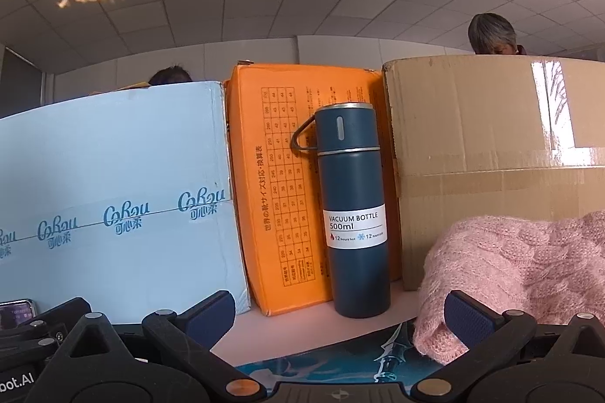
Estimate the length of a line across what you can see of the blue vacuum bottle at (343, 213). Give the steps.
Real size: about 21.3 cm
Opposite edges: (330, 105), (357, 317)
Size in the image = sqrt((357 - 330)^2 + (317 - 105)^2) = 214 px
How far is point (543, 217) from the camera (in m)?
0.320
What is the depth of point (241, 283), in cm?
35.3
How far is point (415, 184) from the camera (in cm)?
34.6
